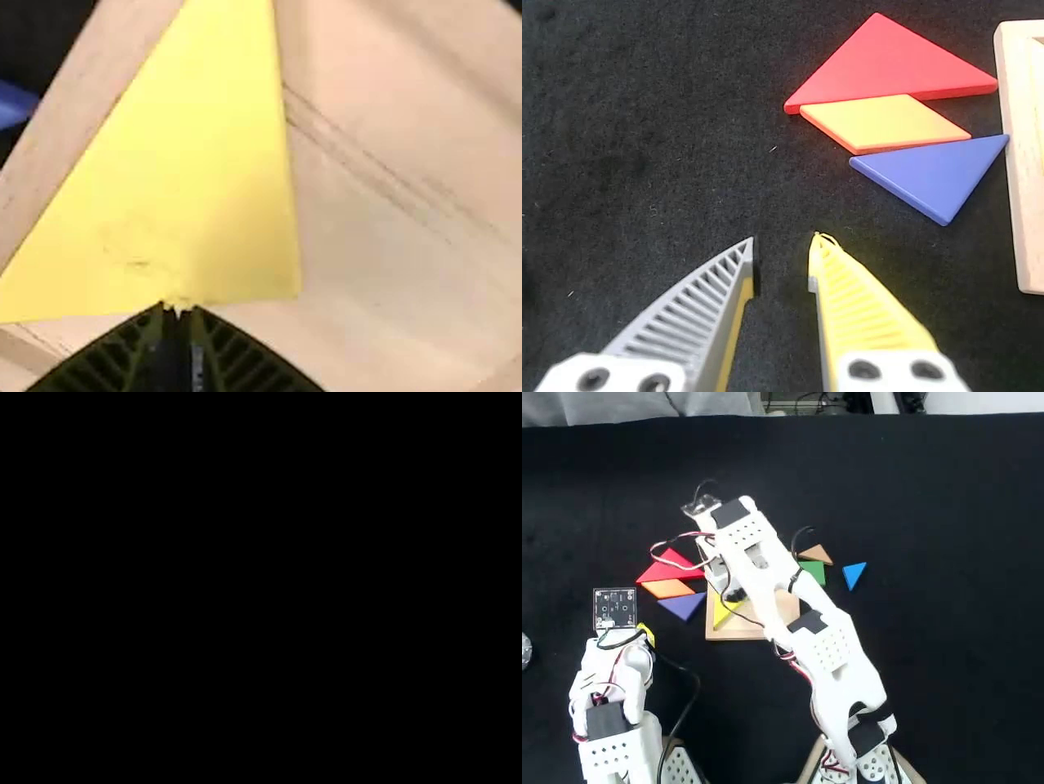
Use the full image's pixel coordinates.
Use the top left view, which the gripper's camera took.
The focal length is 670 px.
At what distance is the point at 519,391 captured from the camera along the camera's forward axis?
0.156 meters

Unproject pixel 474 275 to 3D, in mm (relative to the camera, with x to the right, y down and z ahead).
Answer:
(44, 17, 142)

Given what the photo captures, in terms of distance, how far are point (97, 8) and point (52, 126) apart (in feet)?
0.075

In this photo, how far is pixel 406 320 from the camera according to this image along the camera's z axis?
0.148 m

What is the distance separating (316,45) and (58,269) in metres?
0.068

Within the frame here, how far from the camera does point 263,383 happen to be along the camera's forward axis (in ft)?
0.342

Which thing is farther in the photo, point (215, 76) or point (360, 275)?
point (360, 275)

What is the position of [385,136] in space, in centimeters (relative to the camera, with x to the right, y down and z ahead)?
(2.3, -1.1, 12.5)

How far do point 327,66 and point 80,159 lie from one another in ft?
0.158

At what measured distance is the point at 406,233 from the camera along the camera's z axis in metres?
0.137

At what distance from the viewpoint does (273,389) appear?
0.339ft

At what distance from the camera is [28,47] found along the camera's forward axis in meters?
0.119

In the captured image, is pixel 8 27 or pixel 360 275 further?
pixel 360 275

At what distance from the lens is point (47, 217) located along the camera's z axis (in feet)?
0.425

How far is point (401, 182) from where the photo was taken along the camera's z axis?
13.0cm

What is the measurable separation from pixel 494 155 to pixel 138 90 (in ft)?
0.219

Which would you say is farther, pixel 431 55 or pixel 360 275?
pixel 360 275
